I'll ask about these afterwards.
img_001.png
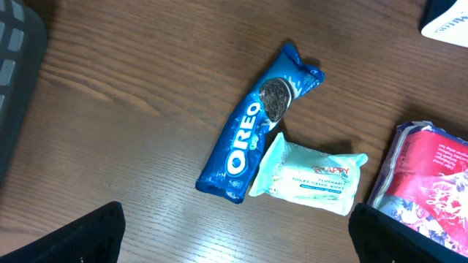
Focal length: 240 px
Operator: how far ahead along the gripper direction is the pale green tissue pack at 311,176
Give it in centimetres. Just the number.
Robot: 14.2
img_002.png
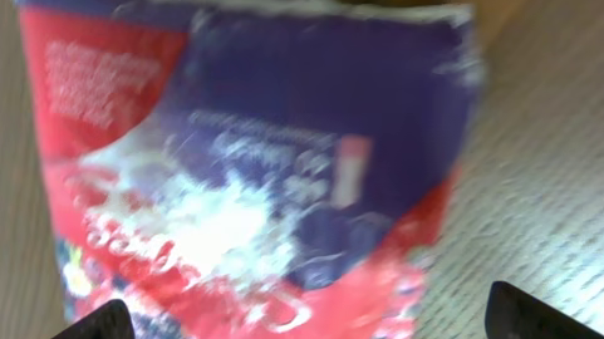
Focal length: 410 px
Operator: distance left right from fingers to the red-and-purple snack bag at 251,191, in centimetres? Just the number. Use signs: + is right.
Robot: -1.2
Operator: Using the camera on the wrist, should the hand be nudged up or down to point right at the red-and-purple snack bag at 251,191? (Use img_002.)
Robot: up
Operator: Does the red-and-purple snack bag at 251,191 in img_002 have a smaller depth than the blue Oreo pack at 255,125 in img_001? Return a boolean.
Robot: True
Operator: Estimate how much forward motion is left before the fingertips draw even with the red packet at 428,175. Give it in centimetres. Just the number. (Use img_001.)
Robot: 12.4
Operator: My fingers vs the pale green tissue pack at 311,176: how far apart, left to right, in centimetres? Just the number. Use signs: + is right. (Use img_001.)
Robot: +8.3
